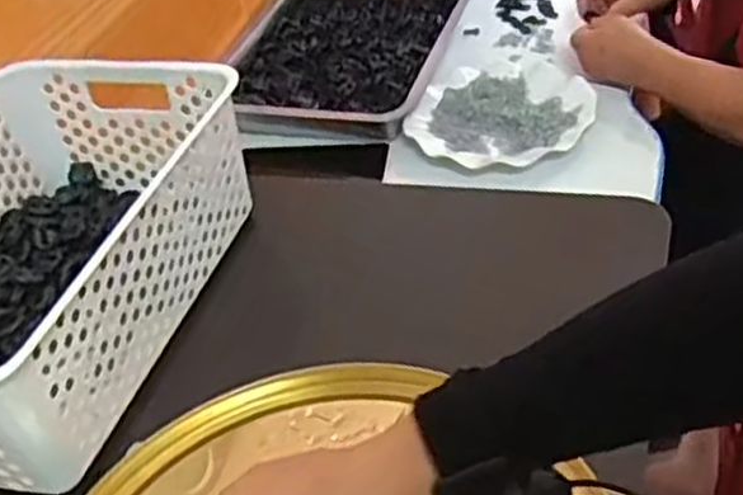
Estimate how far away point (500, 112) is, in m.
0.91
